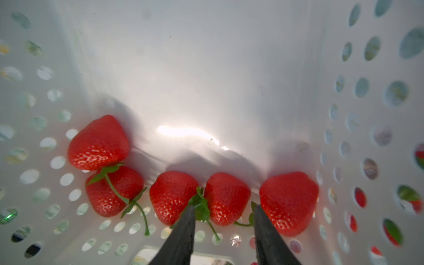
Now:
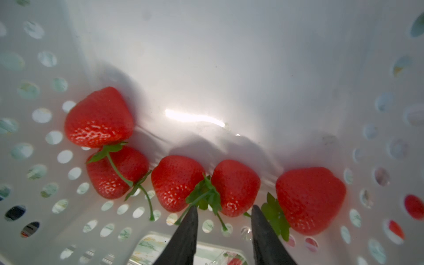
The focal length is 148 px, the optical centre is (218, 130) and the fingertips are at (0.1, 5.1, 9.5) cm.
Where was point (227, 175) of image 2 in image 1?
[218, 186]
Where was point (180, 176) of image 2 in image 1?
[174, 191]
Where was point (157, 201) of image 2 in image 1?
[153, 215]
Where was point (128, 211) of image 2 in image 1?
[124, 228]
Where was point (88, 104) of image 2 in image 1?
[88, 131]
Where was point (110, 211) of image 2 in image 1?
[107, 230]
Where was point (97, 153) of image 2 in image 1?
[96, 175]
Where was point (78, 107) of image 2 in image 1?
[80, 135]
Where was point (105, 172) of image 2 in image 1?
[102, 190]
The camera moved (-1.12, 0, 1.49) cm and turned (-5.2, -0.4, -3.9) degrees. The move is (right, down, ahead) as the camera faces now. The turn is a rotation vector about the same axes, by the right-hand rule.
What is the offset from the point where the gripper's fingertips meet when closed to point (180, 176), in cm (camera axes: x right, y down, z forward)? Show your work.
Same point in image 1: (174, 191)
Lens distortion: small
With the camera's turn undone = (174, 191) rotated by (5.2, 0.4, 3.9) degrees = (173, 173)
Disparity in x = 173 - 180 = -7 px, too small to triangulate
Depth: about 11.7 cm
Right of the camera: about -3.0 cm
Down from the camera: about 3.4 cm
Offset = (right, down, depth) - fingertips = (-3.0, 3.4, 11.7) - (0.1, 5.1, 9.5) = (-3.1, -1.7, 2.2) cm
Would closing now pinch that exact spot? no
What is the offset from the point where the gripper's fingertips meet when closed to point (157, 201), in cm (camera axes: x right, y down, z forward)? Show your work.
Same point in image 1: (153, 215)
Lens distortion: small
With the camera's turn undone = (153, 215) rotated by (5.2, 0.4, 3.9) degrees = (152, 193)
Disparity in y = 193 - 201 = -8 px, too small to triangulate
Depth: about 12.9 cm
Right of the camera: about -5.4 cm
Down from the camera: about 5.8 cm
Offset = (right, down, depth) - fingertips = (-5.4, 5.8, 12.9) - (0.1, 5.1, 9.5) = (-5.5, 0.7, 3.4) cm
Would closing now pinch that exact spot? no
